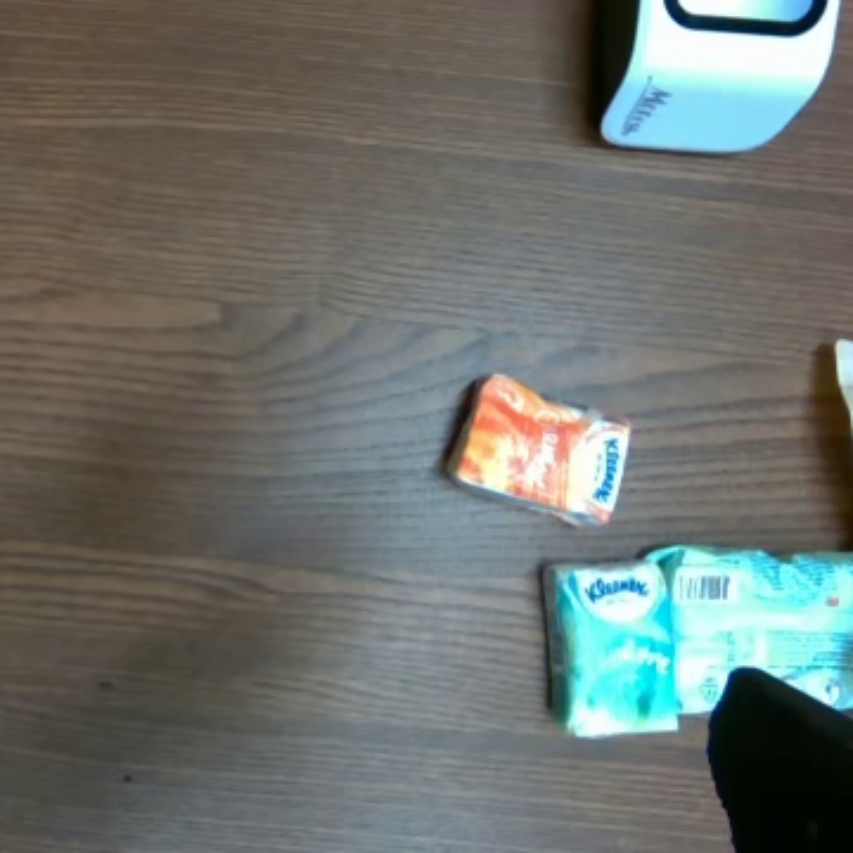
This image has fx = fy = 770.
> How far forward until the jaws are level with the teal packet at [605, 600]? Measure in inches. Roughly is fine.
roughly 8 inches
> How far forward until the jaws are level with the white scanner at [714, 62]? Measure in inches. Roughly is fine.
roughly 12 inches
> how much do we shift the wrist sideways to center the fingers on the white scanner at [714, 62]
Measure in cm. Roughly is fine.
right 16 centimeters
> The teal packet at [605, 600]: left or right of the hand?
right
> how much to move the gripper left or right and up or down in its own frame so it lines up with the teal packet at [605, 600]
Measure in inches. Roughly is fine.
right 5 inches and down 6 inches
